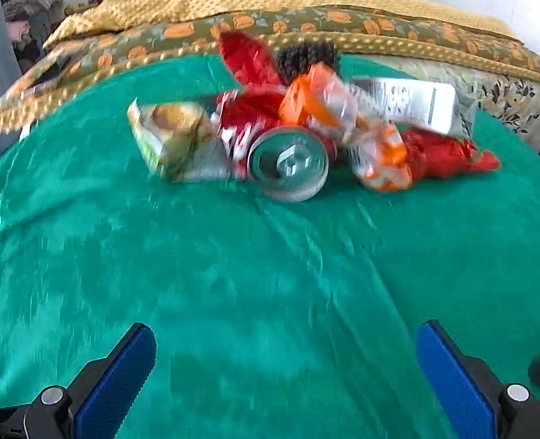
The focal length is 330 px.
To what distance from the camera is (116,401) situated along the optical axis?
0.076 m

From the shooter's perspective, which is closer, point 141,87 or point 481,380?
point 481,380

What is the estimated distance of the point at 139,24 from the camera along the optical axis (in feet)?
2.220

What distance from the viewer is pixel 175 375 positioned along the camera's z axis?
5.38 inches

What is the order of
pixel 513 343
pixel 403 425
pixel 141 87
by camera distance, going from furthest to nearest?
pixel 141 87 > pixel 513 343 > pixel 403 425

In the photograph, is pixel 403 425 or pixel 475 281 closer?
pixel 403 425

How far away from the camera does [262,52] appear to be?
25.1 cm

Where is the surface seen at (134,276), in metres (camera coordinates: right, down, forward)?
(-0.080, 0.032, 0.177)

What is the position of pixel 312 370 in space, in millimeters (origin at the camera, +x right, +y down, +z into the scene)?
(19, 70, 138)

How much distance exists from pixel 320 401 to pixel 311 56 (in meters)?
0.234

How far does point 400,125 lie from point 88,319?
27.4cm

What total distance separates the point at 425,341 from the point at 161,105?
9.01 inches

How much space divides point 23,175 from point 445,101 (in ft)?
1.258

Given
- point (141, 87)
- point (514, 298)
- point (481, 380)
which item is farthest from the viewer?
point (141, 87)

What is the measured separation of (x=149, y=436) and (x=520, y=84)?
107.5 cm

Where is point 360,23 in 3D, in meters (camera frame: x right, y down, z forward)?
(0.168, -0.382, 0.527)

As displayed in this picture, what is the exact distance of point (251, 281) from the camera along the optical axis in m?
0.175

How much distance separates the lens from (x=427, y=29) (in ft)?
1.864

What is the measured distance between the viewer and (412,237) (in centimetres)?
19.9

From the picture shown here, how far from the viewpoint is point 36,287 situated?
0.168 m

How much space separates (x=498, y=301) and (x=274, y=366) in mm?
144

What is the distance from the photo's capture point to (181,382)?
134 mm

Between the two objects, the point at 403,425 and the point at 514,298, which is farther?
the point at 514,298
